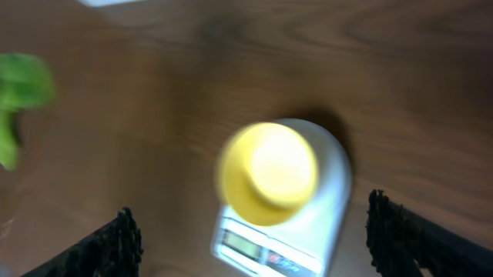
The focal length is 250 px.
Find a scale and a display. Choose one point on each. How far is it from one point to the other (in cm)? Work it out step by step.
Scale: at (286, 249), depth ≈ 31.4 cm
Display: at (235, 241), depth ≈ 35.1 cm
Offset across the image ≈ 6.7 cm
Depth offset = 35.1 - 31.4 = 3.7 cm
Straight-line distance = √(offset across the image² + depth offset²) = √(6.7² + 3.7²) = 7.7 cm
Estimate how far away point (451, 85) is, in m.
0.290
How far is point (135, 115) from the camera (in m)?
0.553
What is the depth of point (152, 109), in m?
0.531
